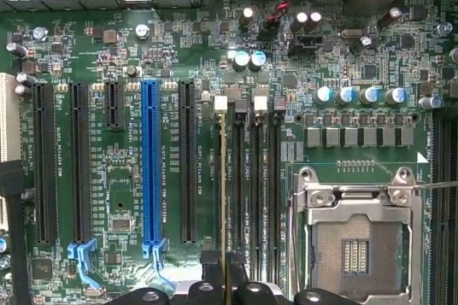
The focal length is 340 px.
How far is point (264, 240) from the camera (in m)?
0.193
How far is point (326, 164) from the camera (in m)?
0.192
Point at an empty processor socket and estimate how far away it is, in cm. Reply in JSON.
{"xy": [356, 250], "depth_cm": 19.2}
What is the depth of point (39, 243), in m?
0.187
